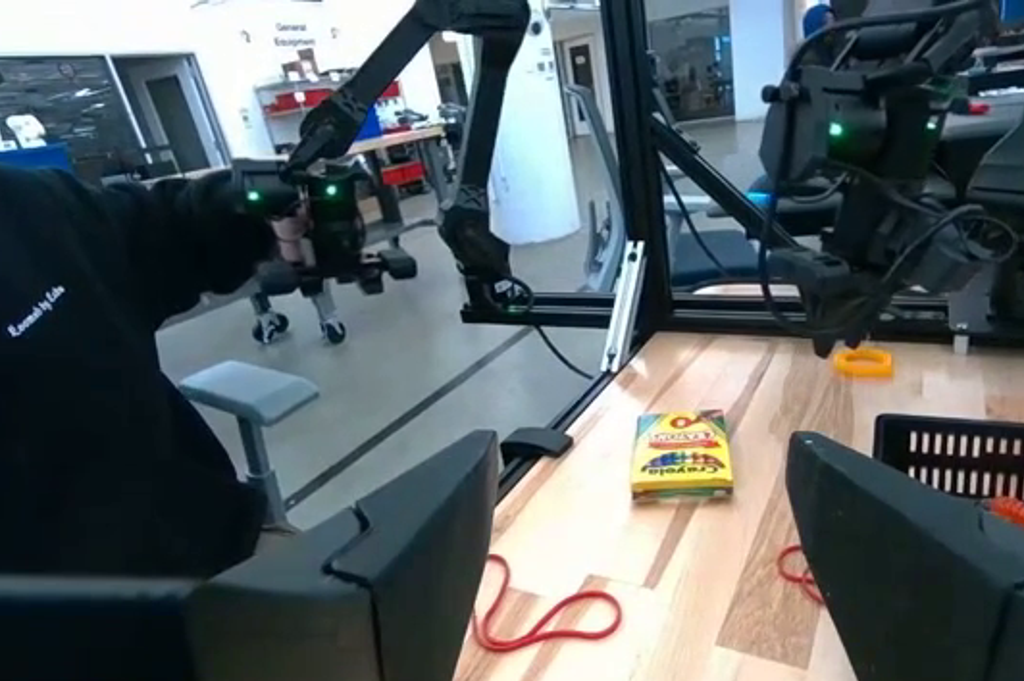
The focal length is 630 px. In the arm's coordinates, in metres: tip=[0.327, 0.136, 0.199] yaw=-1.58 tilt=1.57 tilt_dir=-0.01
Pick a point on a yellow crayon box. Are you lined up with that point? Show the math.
Yellow crayon box: pixel (684, 462)
Spot straight below the gripper: below the picture
Offset right in the picture ≈ 0.035 m
Offset up in the picture ≈ 0.306 m
Picture right, in the arm's axes = (cos(yaw), sin(yaw)) = (cos(-1.58), sin(-1.58)) = (-0.009, -1.000)
Picture up, in the arm's axes = (-sin(yaw), cos(yaw)) = (1.000, -0.009)
Move = offset right · picture right + offset up · picture up = 0.035 · (-0.009, -1.000) + 0.306 · (1.000, -0.009) = (0.306, -0.038) m
New position = tip + move = (0.327, 0.136) + (0.306, -0.038) = (0.633, 0.098) m
Distance to move = √(0.306² + (-0.038)²) = 0.308 m
Lined up (within 0.02 m)? 0.308 ≥ 0.02, so no
